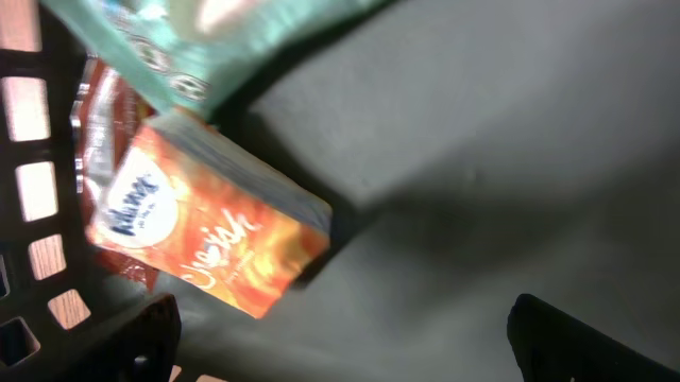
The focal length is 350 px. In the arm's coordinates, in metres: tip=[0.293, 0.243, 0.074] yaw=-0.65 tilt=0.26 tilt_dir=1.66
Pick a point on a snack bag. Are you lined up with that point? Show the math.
Snack bag: pixel (204, 213)
Spot straight below the gripper: (362, 237)
Error right in the picture: about -0.050 m
Error up in the picture: about 0.019 m
Picture right, in the arm's axes = (cos(yaw), sin(yaw)) = (cos(-0.65), sin(-0.65)) = (0.796, -0.605)
Picture up, in the arm's axes = (-sin(yaw), cos(yaw)) = (0.605, 0.796)
Move = error right * picture right + error up * picture up = -0.050 * (0.796, -0.605) + 0.019 * (0.605, 0.796) = (-0.028, 0.045) m
Goal = tip + move = (0.293, 0.243) + (-0.028, 0.045) = (0.265, 0.288) m
Distance to move = sqrt((-0.028)^2 + 0.045^2) = 0.053 m
Lined up (within 0.02 m)? 0.053 >= 0.02, so no
